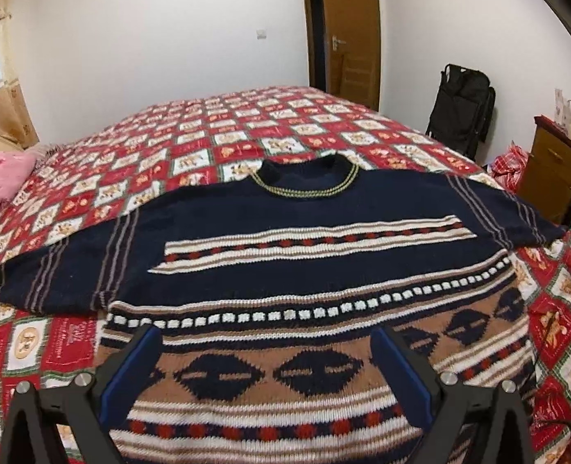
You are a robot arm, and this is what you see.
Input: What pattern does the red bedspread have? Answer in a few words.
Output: A checked pattern with pale squares
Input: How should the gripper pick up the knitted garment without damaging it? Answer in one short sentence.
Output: Pinch a fold of the fabric gently and lift slowly so the knit does not snag or stretch.
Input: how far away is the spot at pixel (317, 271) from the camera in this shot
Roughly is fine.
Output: The spot at pixel (317, 271) is at a depth of 24 centimeters.
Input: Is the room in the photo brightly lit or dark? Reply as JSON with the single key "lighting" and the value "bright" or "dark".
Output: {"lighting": "bright"}
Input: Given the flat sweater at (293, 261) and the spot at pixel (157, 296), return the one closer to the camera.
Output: In this photo, of the flat sweater at (293, 261) and the spot at pixel (157, 296), the one closer to the camera is the spot at pixel (157, 296).
